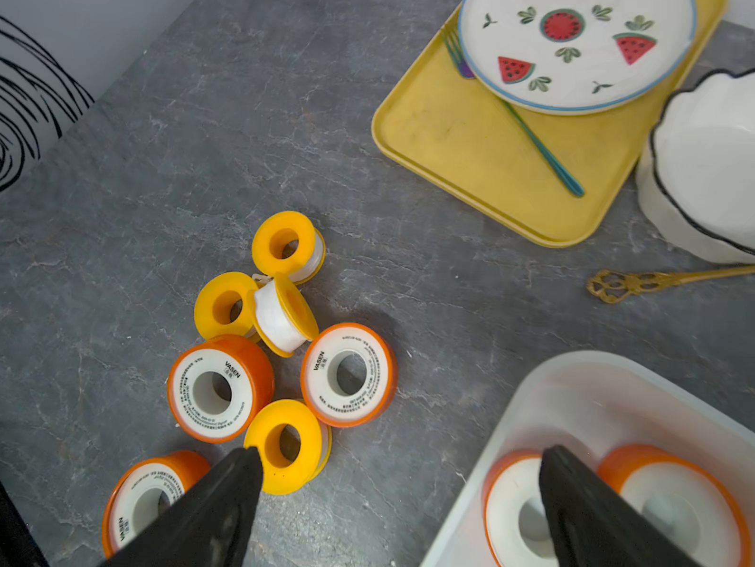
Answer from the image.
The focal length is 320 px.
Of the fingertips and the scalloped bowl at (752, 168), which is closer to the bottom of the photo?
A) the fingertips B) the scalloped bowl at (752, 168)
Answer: A
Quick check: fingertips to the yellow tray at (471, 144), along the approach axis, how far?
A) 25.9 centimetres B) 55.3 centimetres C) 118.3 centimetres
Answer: A
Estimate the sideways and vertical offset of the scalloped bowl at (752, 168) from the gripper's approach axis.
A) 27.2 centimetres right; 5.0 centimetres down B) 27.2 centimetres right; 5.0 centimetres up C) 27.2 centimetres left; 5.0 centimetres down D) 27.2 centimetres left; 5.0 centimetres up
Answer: B
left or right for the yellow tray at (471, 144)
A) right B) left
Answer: A
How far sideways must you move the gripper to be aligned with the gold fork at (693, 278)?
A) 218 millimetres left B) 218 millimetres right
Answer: B
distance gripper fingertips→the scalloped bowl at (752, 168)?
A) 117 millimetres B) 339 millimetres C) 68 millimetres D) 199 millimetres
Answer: B
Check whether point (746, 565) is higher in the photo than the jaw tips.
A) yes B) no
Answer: B
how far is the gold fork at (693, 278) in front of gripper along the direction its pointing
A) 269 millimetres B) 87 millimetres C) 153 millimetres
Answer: C
